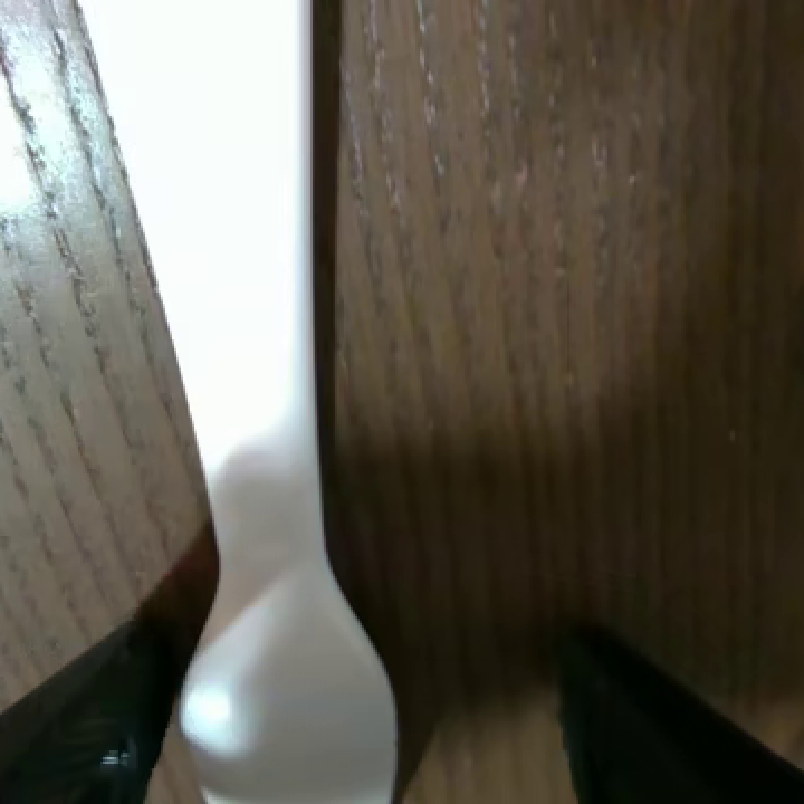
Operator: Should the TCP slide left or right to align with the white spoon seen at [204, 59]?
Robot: left
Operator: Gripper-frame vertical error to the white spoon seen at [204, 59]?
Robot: 2.8 in up
